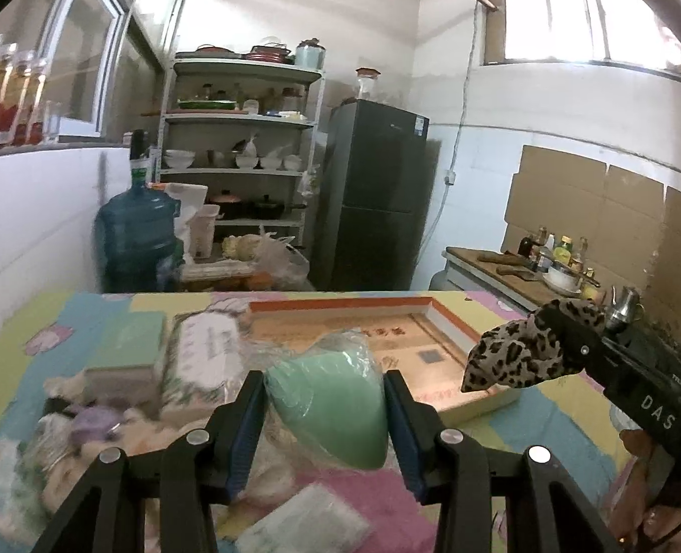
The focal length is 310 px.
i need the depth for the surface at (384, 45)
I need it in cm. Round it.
Roughly 209 cm

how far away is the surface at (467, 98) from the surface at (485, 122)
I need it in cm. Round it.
Roughly 27 cm

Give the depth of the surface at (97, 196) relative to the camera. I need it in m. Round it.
Roughly 0.72 m

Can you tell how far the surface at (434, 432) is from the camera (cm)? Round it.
Roughly 8 cm

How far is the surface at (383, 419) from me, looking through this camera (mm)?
Roughly 98 mm

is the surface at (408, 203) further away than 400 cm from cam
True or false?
False

